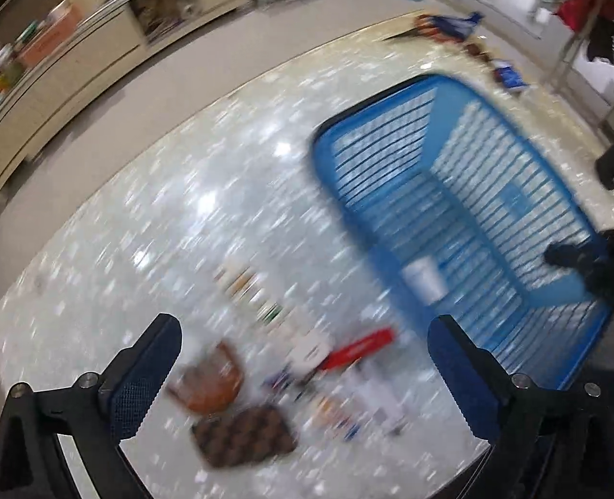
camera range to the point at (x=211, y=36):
113 cm
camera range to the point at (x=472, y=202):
30 cm
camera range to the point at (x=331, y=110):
38 cm
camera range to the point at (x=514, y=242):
27 cm
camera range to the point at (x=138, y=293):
32 cm
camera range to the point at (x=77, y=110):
100 cm
